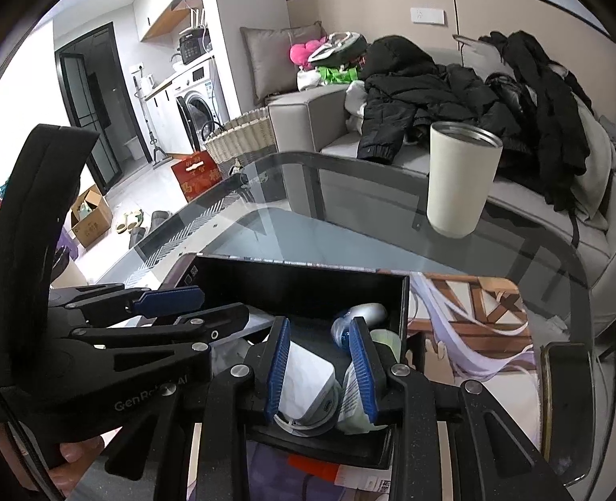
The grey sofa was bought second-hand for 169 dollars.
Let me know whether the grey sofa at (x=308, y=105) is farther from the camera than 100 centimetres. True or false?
false
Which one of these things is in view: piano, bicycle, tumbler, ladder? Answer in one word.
Tumbler
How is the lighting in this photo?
The room is brightly and evenly lit.
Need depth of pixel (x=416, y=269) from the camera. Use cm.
24.6 centimetres
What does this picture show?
A black gripper with blue-tipped fingers reaches over an open black box of small items on a glass table, with a clothes-covered sofa behind it.
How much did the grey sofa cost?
The grey sofa cost 169 dollars.
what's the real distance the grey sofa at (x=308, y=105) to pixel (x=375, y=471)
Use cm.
81.6 centimetres
